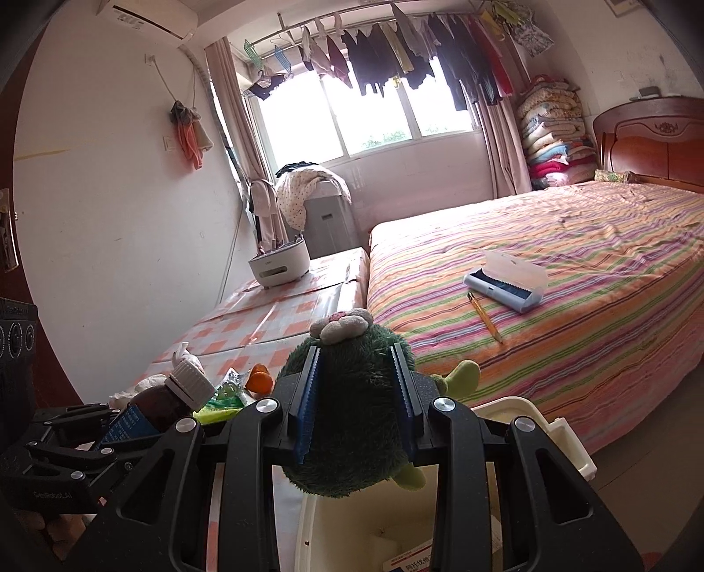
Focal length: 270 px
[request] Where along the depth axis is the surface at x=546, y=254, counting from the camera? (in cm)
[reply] 47.0
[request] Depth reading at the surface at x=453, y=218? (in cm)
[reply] 110.7
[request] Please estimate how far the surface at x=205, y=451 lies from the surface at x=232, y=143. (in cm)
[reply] 199.3
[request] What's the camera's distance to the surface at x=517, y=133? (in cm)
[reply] 197.4
